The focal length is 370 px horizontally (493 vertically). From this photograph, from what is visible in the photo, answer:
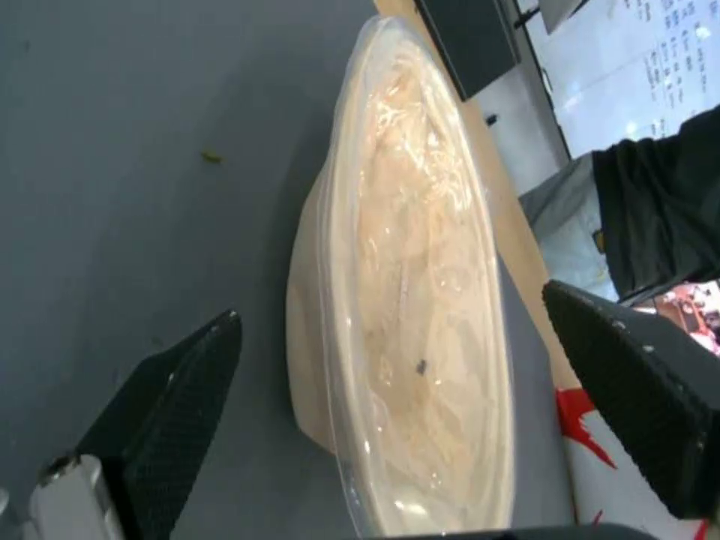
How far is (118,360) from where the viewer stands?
0.108 meters

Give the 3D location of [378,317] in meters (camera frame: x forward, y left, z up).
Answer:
(0.191, -0.010, -0.017)

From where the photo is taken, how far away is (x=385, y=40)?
159mm

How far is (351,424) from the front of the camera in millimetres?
89

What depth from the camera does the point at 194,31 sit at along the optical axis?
0.529 ft

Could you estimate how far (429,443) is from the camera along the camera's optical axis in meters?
0.172

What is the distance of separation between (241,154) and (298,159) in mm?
40

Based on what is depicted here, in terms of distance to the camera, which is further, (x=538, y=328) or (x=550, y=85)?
(x=550, y=85)

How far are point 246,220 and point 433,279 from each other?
0.371 feet

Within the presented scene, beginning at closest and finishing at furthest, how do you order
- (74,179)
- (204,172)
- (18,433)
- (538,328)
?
(18,433)
(74,179)
(204,172)
(538,328)

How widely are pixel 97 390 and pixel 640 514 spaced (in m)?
0.584

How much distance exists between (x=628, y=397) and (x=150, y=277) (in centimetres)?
13.7

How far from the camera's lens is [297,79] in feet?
0.713

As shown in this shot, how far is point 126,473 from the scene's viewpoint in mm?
65

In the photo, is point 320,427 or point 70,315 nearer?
point 70,315

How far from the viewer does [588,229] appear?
3.457ft

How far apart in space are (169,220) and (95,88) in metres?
0.039

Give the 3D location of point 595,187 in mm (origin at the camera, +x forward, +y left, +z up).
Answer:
(1057, -687, 189)

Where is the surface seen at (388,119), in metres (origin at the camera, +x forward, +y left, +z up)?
(0.192, -0.015, 0.061)

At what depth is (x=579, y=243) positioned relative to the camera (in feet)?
3.513

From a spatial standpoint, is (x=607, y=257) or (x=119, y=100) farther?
(x=607, y=257)

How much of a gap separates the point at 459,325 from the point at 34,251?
0.616 ft

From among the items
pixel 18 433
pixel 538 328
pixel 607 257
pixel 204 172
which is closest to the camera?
pixel 18 433
